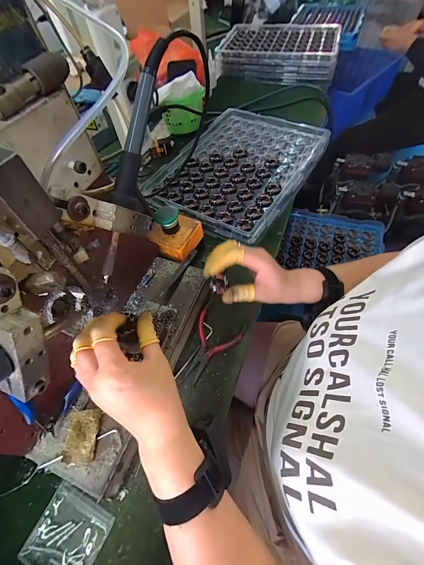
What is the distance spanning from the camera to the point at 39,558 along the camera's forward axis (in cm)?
28.1

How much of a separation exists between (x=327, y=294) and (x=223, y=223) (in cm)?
21.1

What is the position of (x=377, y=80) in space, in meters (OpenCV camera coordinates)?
(0.695, -0.850, 1.115)

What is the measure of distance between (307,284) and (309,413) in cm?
18.3

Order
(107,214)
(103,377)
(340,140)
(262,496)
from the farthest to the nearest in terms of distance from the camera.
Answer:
1. (340,140)
2. (262,496)
3. (103,377)
4. (107,214)

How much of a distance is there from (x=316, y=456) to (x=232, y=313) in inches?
8.65

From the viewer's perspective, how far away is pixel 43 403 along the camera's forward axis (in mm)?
291

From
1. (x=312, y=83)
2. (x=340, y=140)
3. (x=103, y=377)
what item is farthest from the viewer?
(x=340, y=140)

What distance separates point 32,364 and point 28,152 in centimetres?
13.3

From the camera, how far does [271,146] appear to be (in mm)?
610

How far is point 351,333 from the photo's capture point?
0.285m

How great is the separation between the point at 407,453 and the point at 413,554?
0.052m

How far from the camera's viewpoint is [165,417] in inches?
9.50

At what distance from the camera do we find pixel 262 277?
0.361m

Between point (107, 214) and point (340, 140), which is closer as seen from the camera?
point (107, 214)

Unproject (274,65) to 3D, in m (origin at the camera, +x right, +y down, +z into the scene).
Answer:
(0.192, -0.663, 0.809)

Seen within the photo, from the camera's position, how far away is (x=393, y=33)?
3.196ft

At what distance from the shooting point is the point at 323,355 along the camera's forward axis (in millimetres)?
302

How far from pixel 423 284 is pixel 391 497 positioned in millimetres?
180

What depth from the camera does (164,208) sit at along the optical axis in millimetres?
418

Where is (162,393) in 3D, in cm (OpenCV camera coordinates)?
(-4.6, 10.5, 25.0)

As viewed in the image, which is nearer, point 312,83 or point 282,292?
point 282,292

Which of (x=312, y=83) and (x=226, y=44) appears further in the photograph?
(x=226, y=44)
